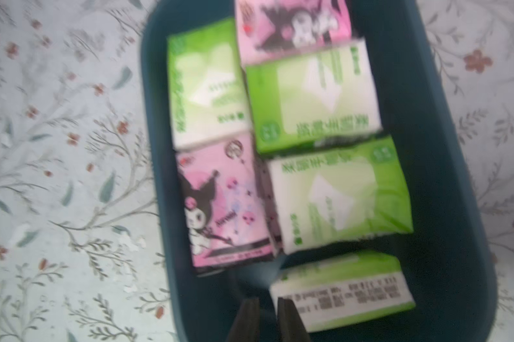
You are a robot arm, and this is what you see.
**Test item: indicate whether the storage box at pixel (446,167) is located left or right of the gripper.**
right

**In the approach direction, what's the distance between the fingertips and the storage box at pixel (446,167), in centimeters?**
4.0

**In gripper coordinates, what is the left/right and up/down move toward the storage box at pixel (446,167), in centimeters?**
right: 8.9 and up: 4.9

